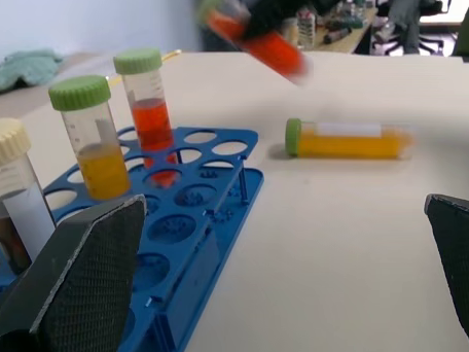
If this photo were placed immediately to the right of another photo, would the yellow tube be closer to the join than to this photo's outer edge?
no
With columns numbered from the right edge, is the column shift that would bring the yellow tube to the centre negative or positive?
positive
